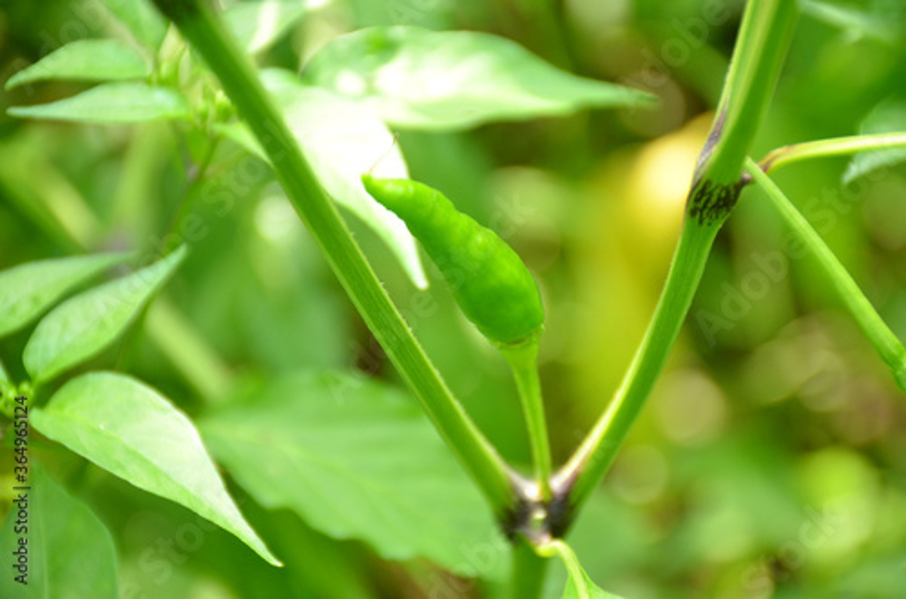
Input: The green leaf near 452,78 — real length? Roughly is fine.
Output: ~0.06 metres.
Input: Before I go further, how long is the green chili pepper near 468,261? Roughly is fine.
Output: ~0.03 metres.
